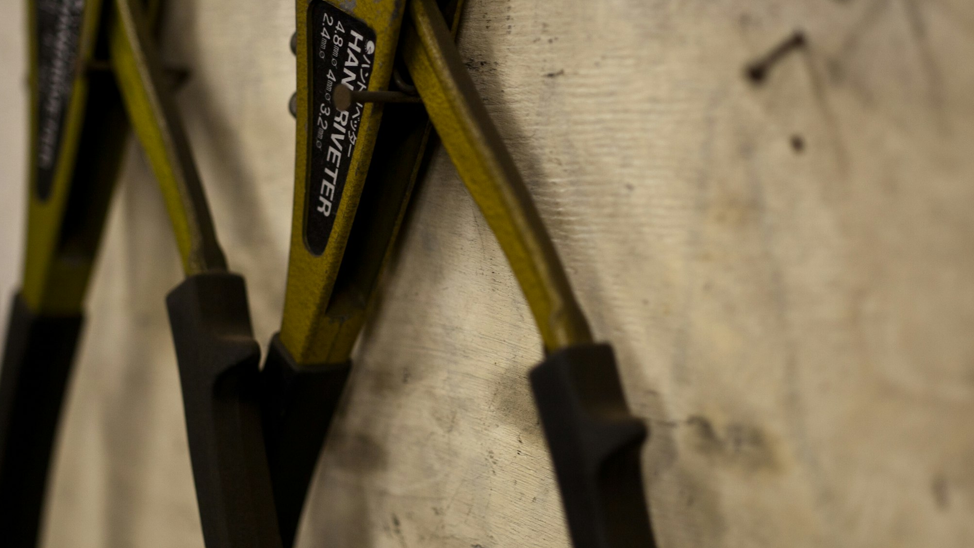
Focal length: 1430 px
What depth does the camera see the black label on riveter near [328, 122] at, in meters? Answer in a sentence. From where the picture was taken, the black label on riveter near [328, 122] is about 0.386 meters away.
